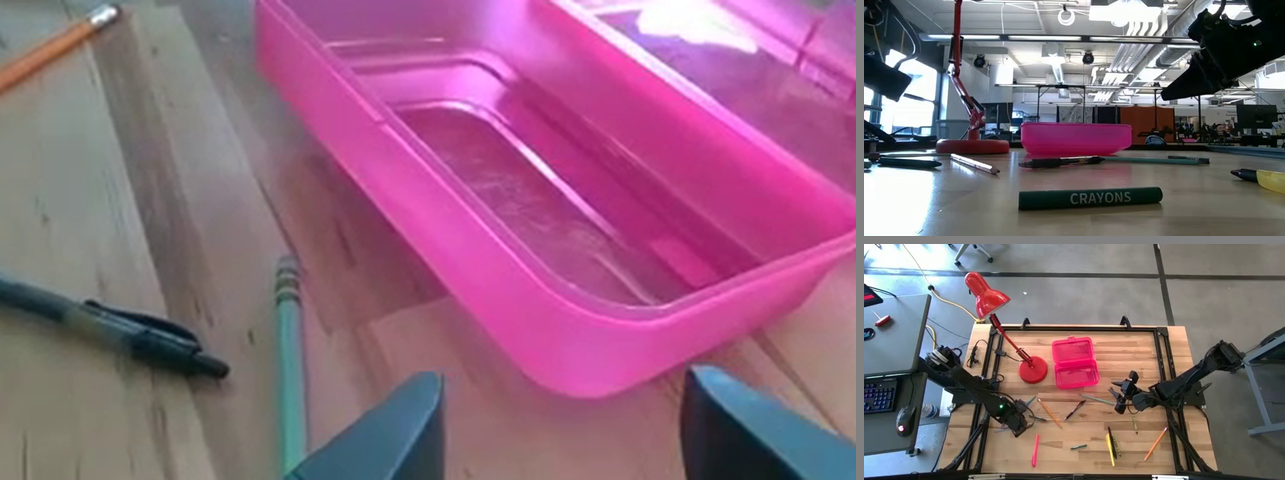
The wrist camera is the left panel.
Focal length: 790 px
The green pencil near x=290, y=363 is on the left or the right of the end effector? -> Measured against the claw, the green pencil near x=290, y=363 lies left.
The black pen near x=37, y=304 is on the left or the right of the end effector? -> Measured against the claw, the black pen near x=37, y=304 lies left.
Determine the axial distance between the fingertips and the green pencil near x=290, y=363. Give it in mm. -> In the gripper's forward direction, the gap from the tips to the green pencil near x=290, y=363 measures 113 mm.
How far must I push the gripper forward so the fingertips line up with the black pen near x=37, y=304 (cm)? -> The along-axis distance from the fingertips to the black pen near x=37, y=304 works out to 12.4 cm.
